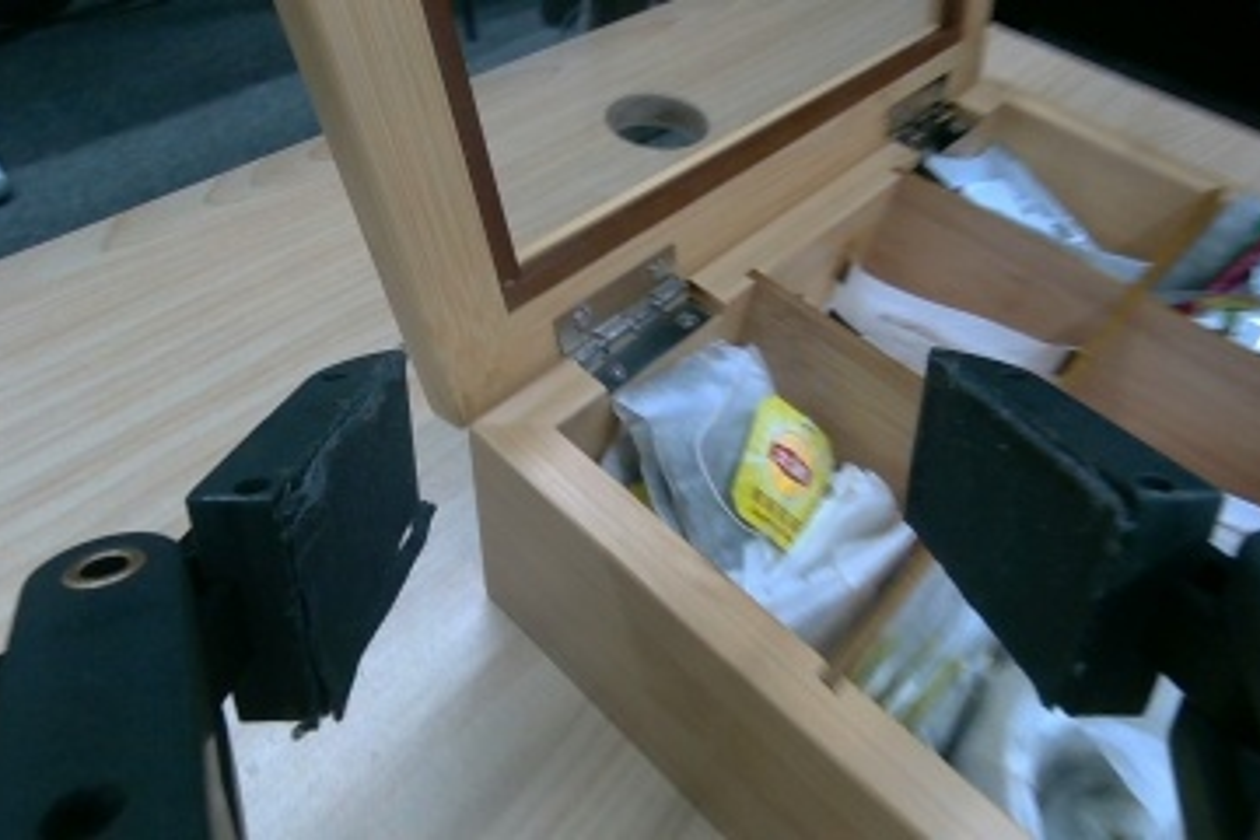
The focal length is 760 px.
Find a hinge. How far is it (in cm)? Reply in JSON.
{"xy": [631, 323], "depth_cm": 17.2}
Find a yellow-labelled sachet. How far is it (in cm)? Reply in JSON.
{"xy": [785, 470], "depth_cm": 17.4}
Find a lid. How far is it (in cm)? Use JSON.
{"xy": [614, 152], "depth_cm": 34.6}
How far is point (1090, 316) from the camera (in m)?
0.20
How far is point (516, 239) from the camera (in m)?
0.15
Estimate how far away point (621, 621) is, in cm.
14.8
